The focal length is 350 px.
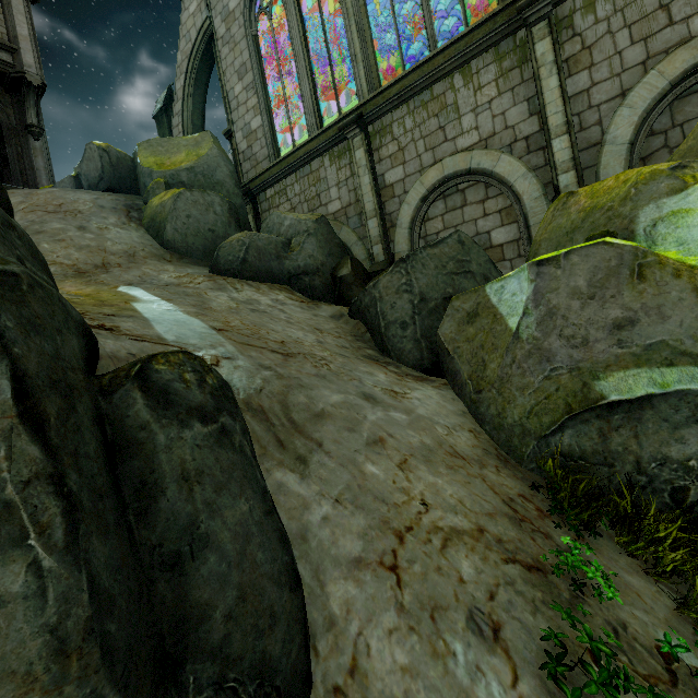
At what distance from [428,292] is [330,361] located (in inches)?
105

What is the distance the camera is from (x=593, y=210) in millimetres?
5169

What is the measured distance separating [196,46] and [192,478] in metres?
19.7

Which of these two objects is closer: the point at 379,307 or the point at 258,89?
the point at 379,307

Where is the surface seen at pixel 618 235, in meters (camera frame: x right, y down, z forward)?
(3.55, -1.49, 4.60)

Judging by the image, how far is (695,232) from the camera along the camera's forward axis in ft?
12.6

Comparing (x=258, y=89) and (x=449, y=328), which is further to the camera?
(x=258, y=89)

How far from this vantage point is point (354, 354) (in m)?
6.18

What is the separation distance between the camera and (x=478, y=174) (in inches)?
348

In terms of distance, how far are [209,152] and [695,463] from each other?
578 inches

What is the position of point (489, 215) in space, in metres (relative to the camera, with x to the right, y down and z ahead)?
(3.64, -3.45, 9.03)

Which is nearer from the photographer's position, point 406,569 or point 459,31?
point 406,569

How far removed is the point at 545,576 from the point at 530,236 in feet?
25.3

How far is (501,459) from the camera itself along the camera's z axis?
3893 millimetres

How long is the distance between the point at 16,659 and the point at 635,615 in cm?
349

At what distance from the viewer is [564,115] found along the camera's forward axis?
294 inches

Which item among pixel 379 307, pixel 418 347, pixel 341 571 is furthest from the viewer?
pixel 379 307

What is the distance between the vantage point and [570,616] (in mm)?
2332

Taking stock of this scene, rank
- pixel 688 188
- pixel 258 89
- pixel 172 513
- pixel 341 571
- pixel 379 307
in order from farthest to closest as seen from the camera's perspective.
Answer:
pixel 258 89 → pixel 379 307 → pixel 688 188 → pixel 341 571 → pixel 172 513

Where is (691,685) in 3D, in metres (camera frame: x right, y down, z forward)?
(2.12, 2.08, 2.17)

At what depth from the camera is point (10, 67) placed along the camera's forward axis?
1334 cm

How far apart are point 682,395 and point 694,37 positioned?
7.59 m

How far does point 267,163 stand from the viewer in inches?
530
